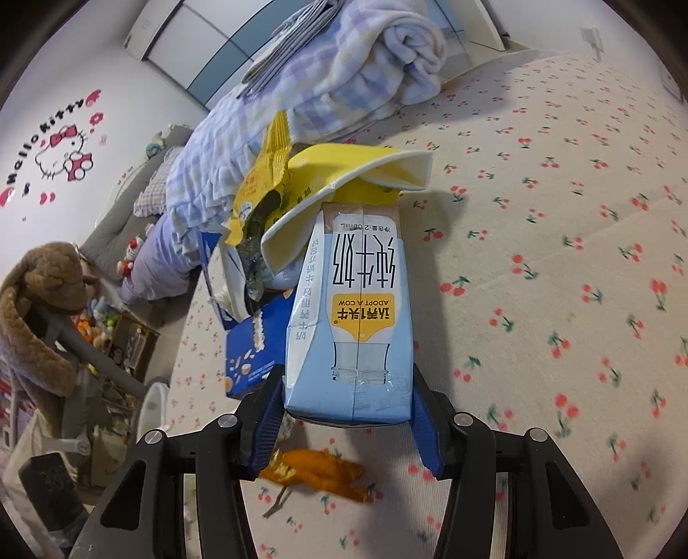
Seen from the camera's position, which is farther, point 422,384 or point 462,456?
point 422,384

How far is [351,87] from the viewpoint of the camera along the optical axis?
228mm

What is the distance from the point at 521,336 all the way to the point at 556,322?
0.067 feet

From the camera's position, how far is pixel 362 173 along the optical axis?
15.1 cm

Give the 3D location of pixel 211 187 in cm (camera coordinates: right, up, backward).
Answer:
(-23.4, 20.1, -38.8)

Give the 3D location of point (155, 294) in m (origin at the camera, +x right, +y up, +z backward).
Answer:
(-0.998, 0.044, -1.132)

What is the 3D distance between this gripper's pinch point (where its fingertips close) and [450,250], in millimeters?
98

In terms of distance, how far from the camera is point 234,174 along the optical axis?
1.121 ft

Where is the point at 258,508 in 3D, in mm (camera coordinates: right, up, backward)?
(-62, -146, -138)

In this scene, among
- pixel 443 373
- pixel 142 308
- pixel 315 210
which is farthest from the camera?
pixel 142 308

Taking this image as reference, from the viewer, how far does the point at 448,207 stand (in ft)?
0.560

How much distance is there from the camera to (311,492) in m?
0.128

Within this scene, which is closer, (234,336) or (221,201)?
(234,336)

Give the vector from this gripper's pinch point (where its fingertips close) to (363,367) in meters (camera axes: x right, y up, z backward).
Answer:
(0.006, 0.011, 0.027)

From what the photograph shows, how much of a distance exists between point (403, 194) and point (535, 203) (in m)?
0.110

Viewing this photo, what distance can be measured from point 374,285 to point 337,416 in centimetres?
6.0

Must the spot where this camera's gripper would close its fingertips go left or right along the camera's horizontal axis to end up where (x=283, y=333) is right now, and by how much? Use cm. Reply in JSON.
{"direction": "left", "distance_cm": 4.2}

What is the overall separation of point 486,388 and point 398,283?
0.217ft

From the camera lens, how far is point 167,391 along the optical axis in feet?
1.081

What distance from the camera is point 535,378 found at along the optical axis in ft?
0.311

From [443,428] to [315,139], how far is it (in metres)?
0.316

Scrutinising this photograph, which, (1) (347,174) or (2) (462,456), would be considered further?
(1) (347,174)

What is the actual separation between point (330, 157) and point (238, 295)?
0.417 feet

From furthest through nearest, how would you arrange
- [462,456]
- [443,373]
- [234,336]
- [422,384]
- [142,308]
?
[142,308], [234,336], [443,373], [422,384], [462,456]

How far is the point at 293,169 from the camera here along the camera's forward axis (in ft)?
0.535

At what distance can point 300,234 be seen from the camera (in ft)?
0.544

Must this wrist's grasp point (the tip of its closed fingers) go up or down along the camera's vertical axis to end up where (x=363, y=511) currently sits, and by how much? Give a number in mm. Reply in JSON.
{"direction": "down", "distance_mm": 73}
